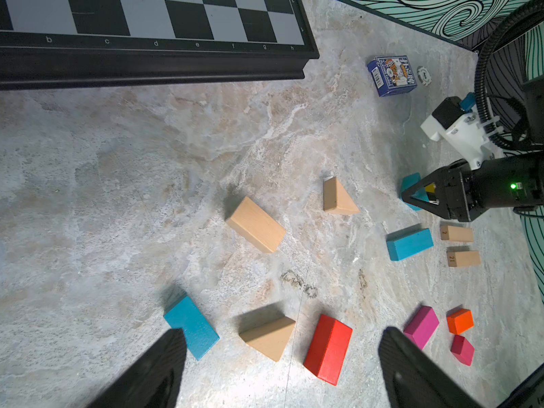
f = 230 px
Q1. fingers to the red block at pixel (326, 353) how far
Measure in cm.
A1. 19.2

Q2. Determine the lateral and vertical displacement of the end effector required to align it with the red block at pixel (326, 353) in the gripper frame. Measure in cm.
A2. 5.1 to the right, 15.9 down

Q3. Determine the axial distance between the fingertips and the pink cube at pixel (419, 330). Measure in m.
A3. 0.160

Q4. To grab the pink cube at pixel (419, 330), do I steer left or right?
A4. right

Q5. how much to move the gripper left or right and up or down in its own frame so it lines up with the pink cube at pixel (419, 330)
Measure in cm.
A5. 20.4 to the right, 21.2 down

